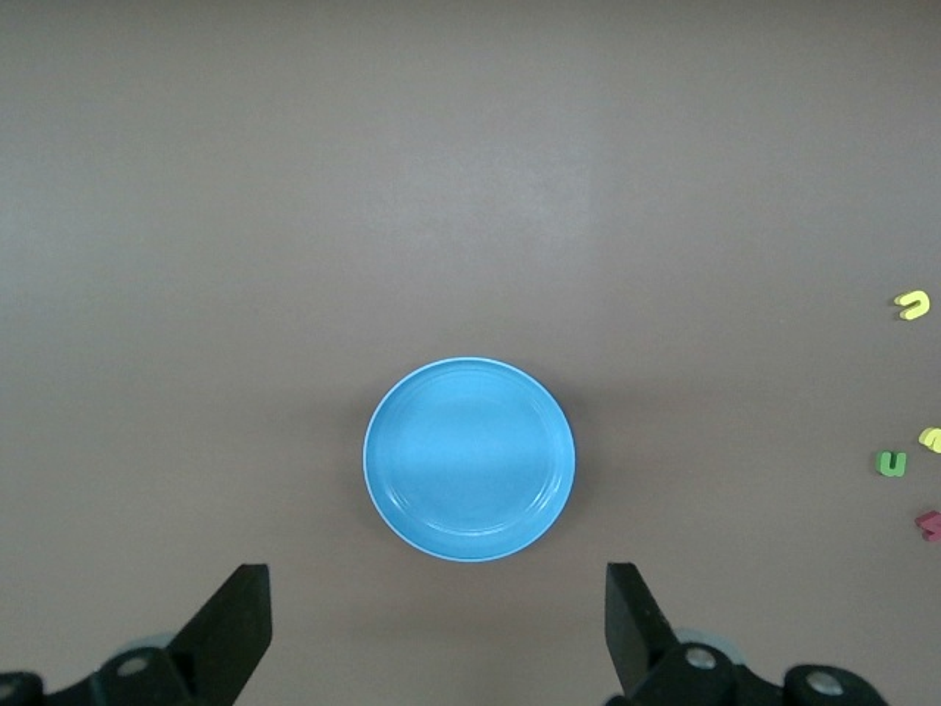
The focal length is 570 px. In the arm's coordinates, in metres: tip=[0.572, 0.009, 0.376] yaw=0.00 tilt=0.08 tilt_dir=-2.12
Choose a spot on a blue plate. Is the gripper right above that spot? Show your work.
Blue plate: pixel (468, 452)
Spot straight below the gripper: (480, 365)
Error right in the picture ≈ -0.014 m
Error up in the picture ≈ -0.087 m
Picture right, in the arm's axes = (cos(yaw), sin(yaw)) = (cos(0.00), sin(0.00)) = (1.000, 0.000)
Picture up, in the arm's axes = (-sin(yaw), cos(yaw)) = (0.000, 1.000)
Move = error right × picture right + error up × picture up = -0.014 × (1.000, 0.000) + (-0.087) × (0.000, 1.000) = (-0.014, -0.087) m
Goal = tip + move = (0.572, 0.009) + (-0.014, -0.087) = (0.558, -0.078) m
Length of the move = √((-0.014)² + (-0.087)²) = 0.088 m
Lined up (within 0.02 m)? 0.088 ≥ 0.02, so no
